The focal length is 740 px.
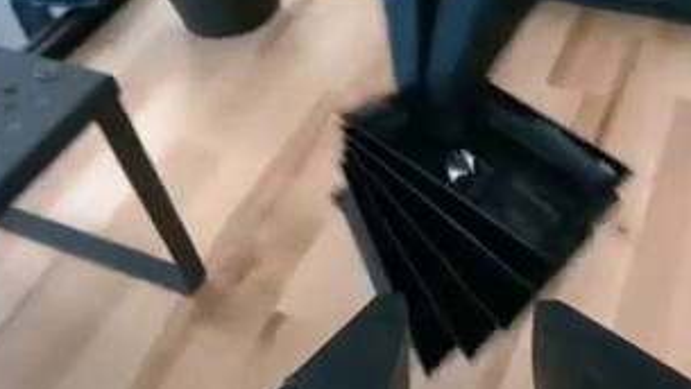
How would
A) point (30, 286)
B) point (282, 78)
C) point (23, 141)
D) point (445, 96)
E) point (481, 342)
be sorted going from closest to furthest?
point (481, 342)
point (445, 96)
point (23, 141)
point (30, 286)
point (282, 78)

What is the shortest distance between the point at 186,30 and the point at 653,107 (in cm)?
36.1

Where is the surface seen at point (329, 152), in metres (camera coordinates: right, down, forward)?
(-0.009, -0.028, 0.487)

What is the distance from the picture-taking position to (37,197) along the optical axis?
19.58 inches

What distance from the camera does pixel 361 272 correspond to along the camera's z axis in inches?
16.51

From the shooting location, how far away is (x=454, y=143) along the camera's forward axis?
201 millimetres

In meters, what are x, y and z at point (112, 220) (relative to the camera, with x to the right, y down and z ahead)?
(-0.145, 0.016, 0.474)

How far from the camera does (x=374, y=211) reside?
0.179m

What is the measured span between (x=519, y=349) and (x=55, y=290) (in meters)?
0.269

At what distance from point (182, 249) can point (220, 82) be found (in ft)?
0.615

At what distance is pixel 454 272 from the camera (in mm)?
171

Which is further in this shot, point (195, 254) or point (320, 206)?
point (320, 206)

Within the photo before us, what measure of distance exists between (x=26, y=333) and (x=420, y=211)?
0.326m

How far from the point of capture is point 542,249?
0.171m

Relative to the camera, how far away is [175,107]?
0.538 m

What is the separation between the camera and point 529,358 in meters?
0.368

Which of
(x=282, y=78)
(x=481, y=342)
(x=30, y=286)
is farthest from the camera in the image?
(x=282, y=78)

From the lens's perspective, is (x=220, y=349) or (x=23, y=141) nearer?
(x=23, y=141)

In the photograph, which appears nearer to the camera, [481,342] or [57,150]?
[481,342]

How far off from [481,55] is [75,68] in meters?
0.198

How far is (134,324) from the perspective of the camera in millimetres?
418

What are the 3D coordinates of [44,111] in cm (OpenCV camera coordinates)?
(-12.1, -3.3, 30.7)

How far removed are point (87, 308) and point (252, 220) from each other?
0.348ft
